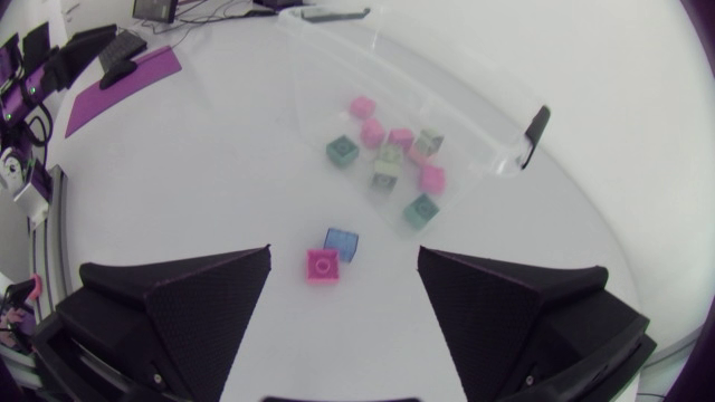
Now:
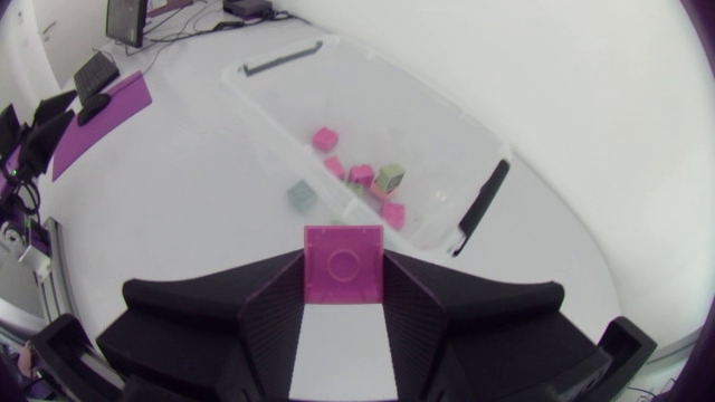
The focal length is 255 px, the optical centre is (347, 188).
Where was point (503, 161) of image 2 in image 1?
[544, 107]
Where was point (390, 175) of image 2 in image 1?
[432, 136]
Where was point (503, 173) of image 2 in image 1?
[545, 118]
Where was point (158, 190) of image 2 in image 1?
[182, 141]
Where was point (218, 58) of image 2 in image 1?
[250, 38]
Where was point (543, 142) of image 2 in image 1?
[564, 132]
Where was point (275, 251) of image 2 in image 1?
[311, 203]
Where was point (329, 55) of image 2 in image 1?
[375, 22]
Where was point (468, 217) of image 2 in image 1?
[531, 130]
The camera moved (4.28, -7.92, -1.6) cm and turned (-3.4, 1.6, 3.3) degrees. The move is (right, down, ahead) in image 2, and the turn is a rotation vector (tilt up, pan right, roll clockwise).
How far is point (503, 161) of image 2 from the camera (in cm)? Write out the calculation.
Same point in image 1: (544, 107)
Lens distortion: too large to triangulate
Estimated depth ≈ 20.4 cm
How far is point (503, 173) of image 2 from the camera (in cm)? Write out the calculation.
Same point in image 1: (545, 118)
Lens distortion: too large to triangulate
Estimated depth ≈ 19.7 cm
